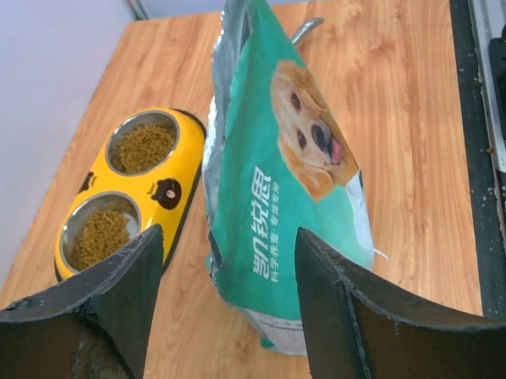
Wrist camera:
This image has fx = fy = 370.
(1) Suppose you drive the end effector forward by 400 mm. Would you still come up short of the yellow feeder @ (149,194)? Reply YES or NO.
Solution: NO
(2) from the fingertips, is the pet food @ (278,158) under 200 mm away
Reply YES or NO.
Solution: YES
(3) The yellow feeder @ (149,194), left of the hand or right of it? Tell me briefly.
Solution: From what I can see, left.
